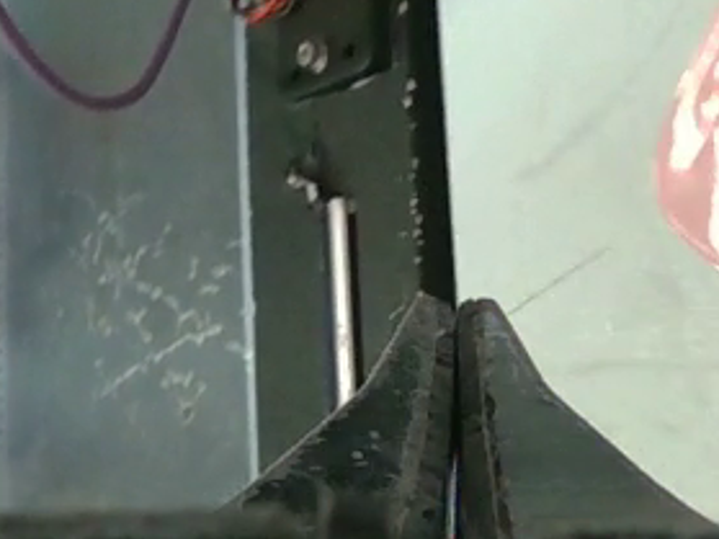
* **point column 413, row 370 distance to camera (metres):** 0.115
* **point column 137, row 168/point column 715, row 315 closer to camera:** point column 715, row 315
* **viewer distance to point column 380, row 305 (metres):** 0.432
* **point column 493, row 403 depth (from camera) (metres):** 0.103
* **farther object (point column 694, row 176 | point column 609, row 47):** point column 609, row 47
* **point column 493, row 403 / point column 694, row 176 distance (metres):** 0.150
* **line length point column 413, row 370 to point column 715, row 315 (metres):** 0.211
